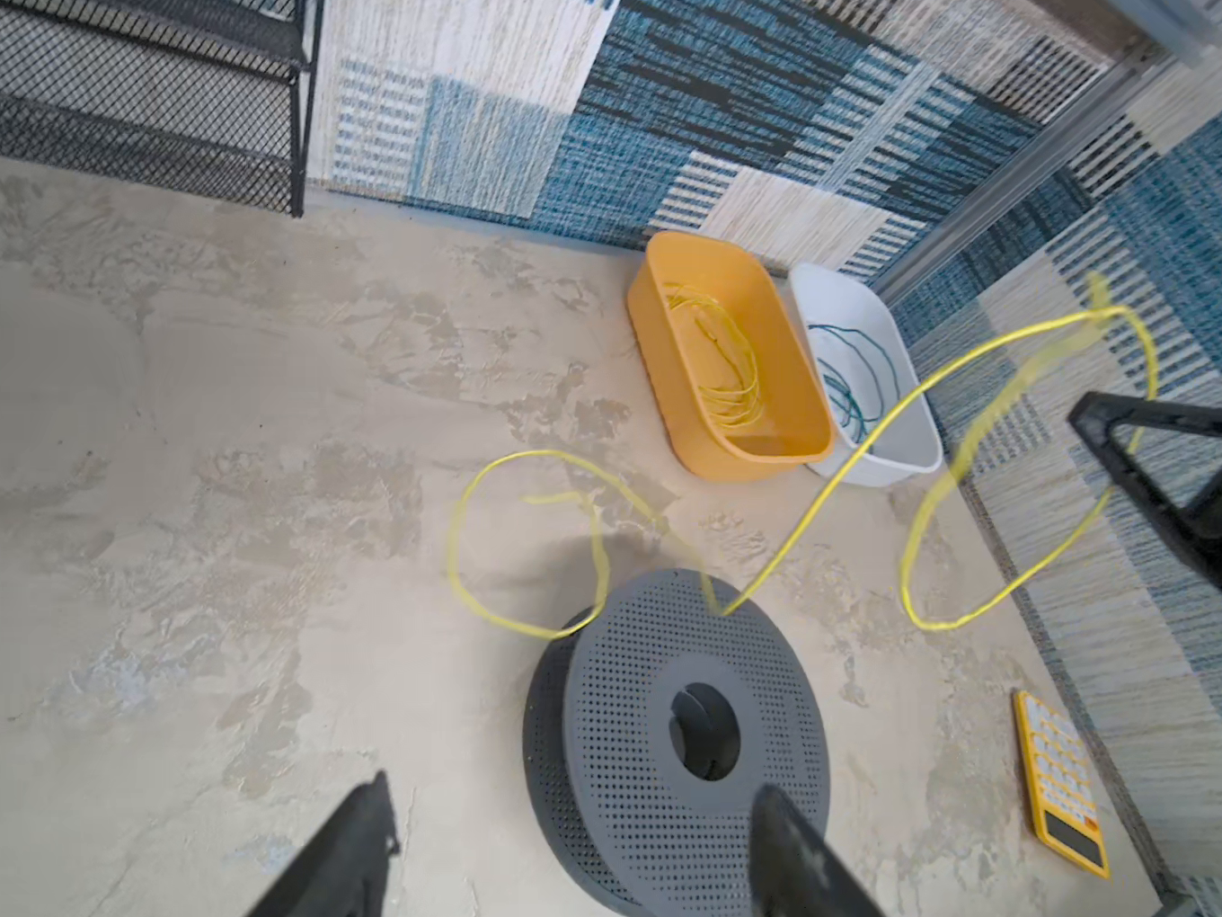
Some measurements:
If this photo were printed and then turned round through a full circle, which side would the white tub at [835, 300] be on, left or right? Answer: right
If I crop a thin strip at a time from the left side, which of the grey spool at [715, 686] or the yellow calculator at [1063, 805] stays in the picture longer? Answer: the yellow calculator
To help someone find the grey spool at [715, 686], should I tell them to look right of the yellow calculator at [1063, 805] in the image? Answer: no
